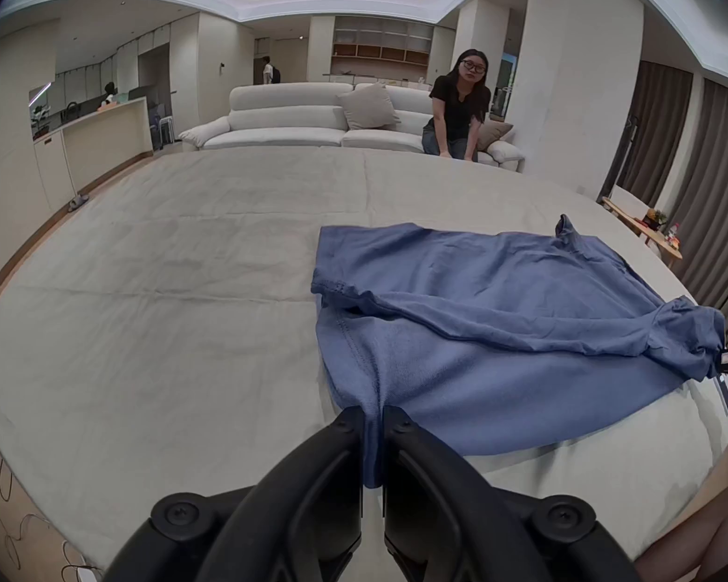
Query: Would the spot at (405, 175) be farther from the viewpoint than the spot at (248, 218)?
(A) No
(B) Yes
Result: B
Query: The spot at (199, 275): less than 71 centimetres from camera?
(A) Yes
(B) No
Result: A
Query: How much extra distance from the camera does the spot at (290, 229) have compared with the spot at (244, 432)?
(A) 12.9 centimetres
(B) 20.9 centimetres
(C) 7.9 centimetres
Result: B
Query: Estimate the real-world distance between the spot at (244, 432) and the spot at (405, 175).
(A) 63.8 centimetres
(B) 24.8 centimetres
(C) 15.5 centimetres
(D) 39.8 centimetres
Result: A
